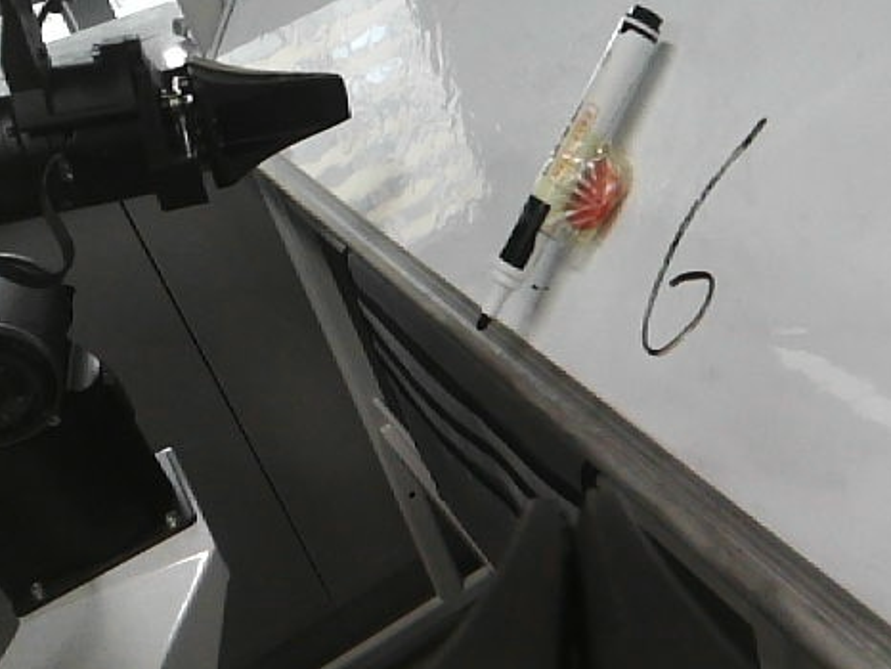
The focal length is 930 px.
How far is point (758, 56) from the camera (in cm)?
32.6
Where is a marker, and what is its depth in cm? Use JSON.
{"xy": [614, 83], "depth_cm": 35.5}
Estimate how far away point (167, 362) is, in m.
1.094
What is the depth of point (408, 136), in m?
0.530
